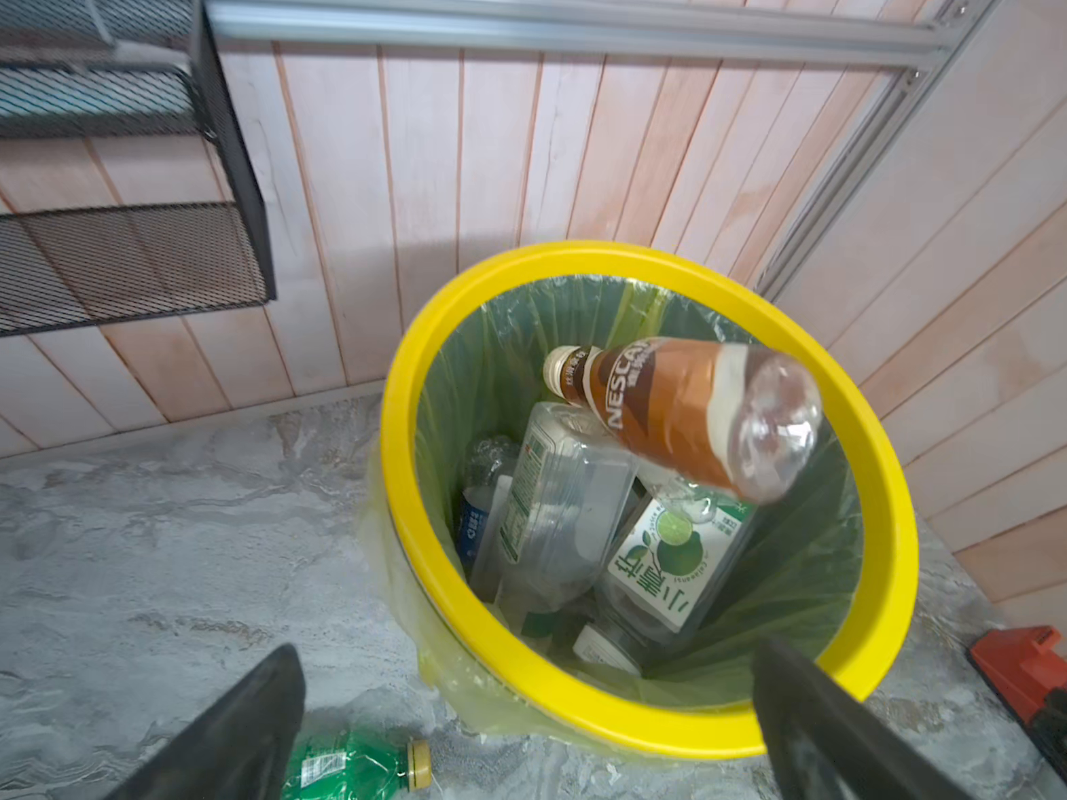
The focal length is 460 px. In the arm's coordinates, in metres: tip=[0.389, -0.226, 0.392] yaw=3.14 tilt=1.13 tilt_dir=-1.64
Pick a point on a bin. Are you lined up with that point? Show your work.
Bin: pixel (877, 494)
Going straight down, the gripper lands at: (461, 760)
Gap right in the image ≈ 0.203 m
Gap up in the image ≈ 0.095 m
Image right, in the arm's axes = (cos(yaw), sin(yaw)) = (cos(3.14), sin(3.14)) = (-1.000, 0.002)
Image up, in the arm's axes = (-sin(yaw), cos(yaw)) = (-0.002, -1.000)
Move = gap right · image right + gap up · image up = 0.203 · (-1.000, 0.002) + 0.095 · (-0.002, -1.000) = (-0.203, -0.095) m
Goal = tip + move = (0.389, -0.226) + (-0.203, -0.095) = (0.186, -0.321) m
Distance to move = √((-0.203)² + (-0.095)²) = 0.224 m
Lined up (within 0.02 m)? 0.224 ≥ 0.02, so no
